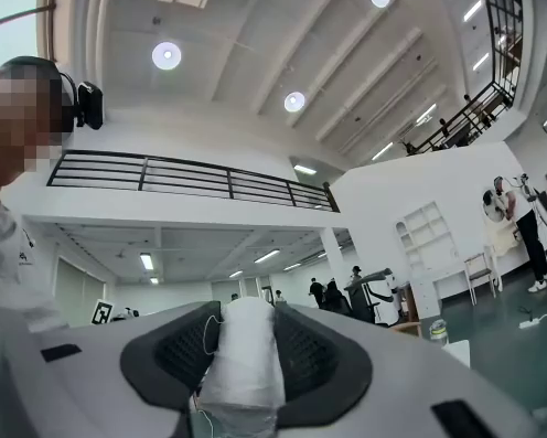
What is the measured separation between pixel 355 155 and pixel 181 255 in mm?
7877

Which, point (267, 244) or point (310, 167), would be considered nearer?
point (267, 244)

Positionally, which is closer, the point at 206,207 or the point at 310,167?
the point at 206,207

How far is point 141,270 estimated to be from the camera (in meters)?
3.847

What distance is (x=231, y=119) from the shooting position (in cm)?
391.5

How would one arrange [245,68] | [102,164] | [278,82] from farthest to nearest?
[278,82] → [245,68] → [102,164]

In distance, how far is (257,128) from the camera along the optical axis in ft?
14.260

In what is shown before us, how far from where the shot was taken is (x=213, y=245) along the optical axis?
3.458 meters

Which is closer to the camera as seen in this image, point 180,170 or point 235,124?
point 180,170

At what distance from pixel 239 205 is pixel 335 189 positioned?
2998mm

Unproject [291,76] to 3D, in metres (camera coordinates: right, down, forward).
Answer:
(0.634, -3.987, 3.901)

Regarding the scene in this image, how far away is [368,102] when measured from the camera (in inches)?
191.02

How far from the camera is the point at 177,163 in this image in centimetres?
253.6

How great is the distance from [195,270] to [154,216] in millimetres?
3791

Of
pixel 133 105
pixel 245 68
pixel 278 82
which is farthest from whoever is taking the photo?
pixel 278 82

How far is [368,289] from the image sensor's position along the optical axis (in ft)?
7.918

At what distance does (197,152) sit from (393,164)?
13.437 ft

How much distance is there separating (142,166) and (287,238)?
363.4 centimetres

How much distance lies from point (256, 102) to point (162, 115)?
2637 millimetres

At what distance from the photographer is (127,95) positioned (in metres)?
2.465

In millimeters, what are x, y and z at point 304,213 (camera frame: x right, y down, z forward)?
(643, -112, 3411)

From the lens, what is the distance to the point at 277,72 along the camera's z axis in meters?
3.519

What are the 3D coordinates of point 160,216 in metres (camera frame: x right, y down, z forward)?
(-1.435, -0.031, 1.829)
